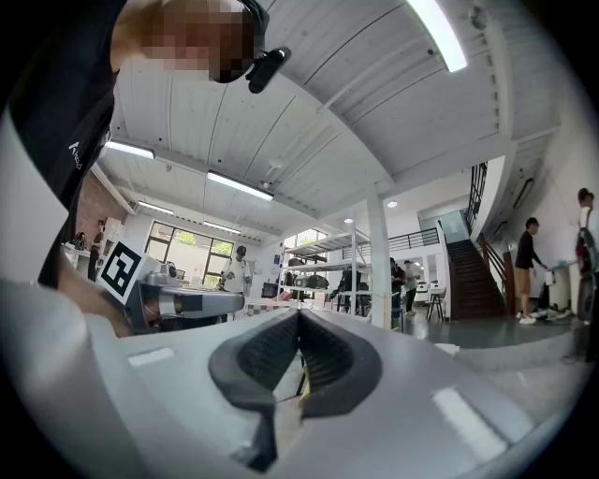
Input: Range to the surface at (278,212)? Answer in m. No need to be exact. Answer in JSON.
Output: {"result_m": 4.14}
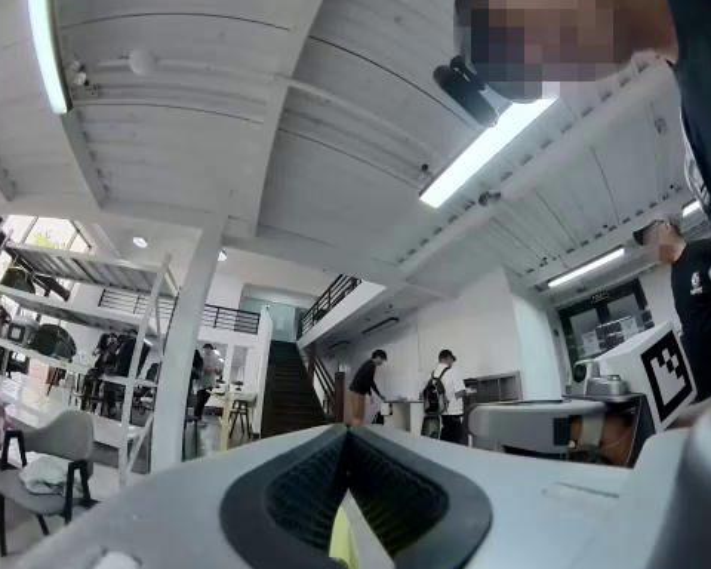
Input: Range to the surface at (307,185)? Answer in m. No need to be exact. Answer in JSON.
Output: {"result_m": 2.32}
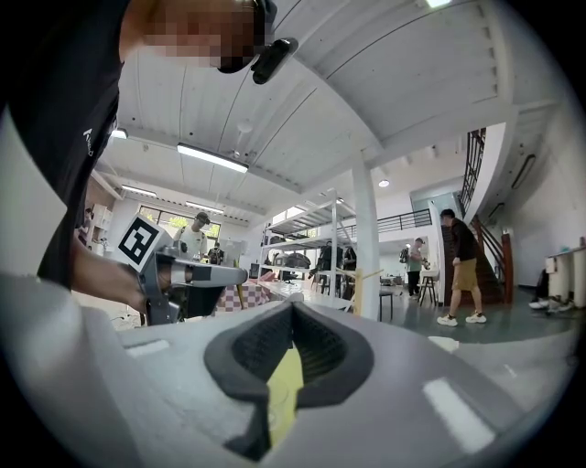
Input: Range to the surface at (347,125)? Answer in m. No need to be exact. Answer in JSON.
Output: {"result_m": 1.71}
